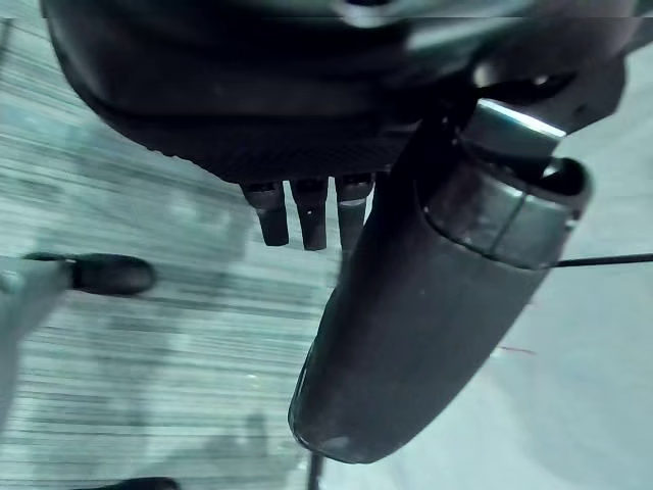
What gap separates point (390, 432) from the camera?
0.09 m

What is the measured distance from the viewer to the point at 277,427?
683 millimetres

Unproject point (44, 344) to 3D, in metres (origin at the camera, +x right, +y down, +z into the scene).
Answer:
(-0.490, 0.142, 0.502)

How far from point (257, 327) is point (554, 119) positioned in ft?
2.21

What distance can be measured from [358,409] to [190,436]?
0.67 m

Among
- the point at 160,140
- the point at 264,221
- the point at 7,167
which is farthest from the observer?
the point at 7,167

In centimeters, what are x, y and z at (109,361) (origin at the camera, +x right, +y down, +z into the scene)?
(-40.9, 18.3, 54.3)

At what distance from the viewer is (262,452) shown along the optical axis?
2.190ft

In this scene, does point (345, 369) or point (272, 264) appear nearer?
point (345, 369)

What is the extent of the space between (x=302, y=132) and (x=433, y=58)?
0.03 m

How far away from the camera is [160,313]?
57.9 cm

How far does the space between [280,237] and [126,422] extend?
0.61 m

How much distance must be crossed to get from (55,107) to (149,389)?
519mm

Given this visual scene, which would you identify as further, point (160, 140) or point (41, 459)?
point (41, 459)

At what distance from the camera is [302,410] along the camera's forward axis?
3.84 inches

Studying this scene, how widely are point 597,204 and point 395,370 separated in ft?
1.08

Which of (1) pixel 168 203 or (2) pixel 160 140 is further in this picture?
(1) pixel 168 203

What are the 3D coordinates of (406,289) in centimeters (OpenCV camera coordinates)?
(1.3, 0.6, 6.2)

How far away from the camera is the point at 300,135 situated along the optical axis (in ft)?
0.21

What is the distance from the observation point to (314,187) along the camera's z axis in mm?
127

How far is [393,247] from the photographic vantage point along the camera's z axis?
0.06 meters

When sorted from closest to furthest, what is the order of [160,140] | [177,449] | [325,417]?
1. [160,140]
2. [325,417]
3. [177,449]

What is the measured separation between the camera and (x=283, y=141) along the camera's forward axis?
66mm
